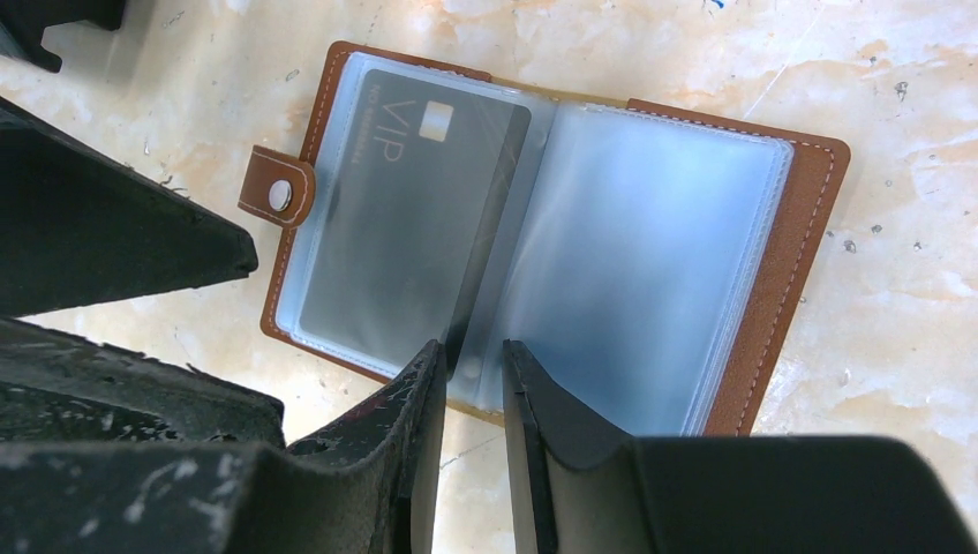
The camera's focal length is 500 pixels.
please estimate depth for the dark grey VIP card @ (436,137) about 0.150 metres
Operator check: the card holder @ (531,216) left or right of TCP? right
What's the distance to the card holder @ (531,216) from the camera position? about 0.147 metres
is the dark grey VIP card @ (436,137) on the gripper's right side no
